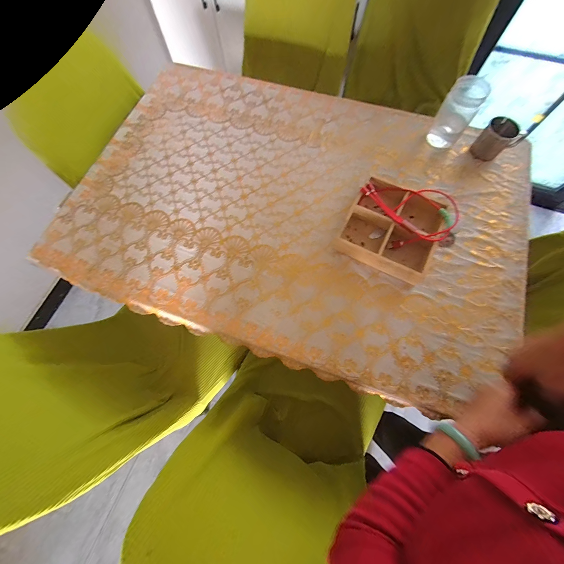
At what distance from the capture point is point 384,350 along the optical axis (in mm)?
526

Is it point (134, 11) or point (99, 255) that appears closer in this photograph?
point (99, 255)

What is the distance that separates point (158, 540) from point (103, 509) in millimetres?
1135

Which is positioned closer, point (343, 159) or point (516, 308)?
point (516, 308)

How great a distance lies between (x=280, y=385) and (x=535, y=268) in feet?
2.58

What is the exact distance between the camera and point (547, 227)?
1.49 m

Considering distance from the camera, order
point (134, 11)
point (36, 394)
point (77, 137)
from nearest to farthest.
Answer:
point (36, 394) → point (77, 137) → point (134, 11)

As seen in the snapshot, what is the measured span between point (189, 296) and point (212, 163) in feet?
1.24

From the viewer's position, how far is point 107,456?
52.6cm

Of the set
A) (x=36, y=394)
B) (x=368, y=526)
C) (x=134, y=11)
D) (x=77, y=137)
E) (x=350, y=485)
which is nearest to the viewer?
(x=368, y=526)

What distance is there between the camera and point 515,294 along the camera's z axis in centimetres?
56.0

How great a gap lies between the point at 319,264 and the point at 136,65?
6.372 ft

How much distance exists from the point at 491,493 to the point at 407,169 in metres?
0.69

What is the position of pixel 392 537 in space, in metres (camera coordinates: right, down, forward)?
(0.114, 0.264, 0.267)

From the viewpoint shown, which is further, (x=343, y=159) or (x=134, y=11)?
(x=134, y=11)

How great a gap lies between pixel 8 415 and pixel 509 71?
191.6cm

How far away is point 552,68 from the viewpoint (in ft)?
3.17

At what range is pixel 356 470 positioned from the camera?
2.177 ft

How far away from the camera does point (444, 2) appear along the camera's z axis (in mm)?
810

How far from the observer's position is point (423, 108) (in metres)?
1.14

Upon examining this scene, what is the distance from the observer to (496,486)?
19.9 centimetres

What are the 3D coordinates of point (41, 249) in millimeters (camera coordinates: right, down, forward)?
(-589, -81, 633)

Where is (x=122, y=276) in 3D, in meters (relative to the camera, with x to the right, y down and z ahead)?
(-0.365, -0.013, 0.592)
